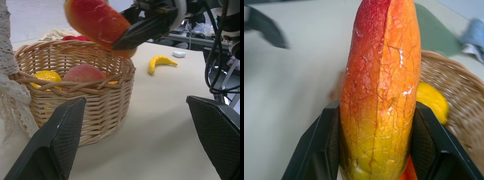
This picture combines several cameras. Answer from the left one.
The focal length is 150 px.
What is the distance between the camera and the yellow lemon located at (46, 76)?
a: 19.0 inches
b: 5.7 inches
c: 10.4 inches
c
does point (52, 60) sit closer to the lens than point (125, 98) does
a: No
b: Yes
a
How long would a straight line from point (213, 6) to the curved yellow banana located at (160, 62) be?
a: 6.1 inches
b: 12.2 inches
b
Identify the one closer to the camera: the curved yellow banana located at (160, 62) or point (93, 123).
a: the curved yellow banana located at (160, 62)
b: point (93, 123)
b
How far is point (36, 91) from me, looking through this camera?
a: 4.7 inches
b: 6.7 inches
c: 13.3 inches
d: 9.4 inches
b
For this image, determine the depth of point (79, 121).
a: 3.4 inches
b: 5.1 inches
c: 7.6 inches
a
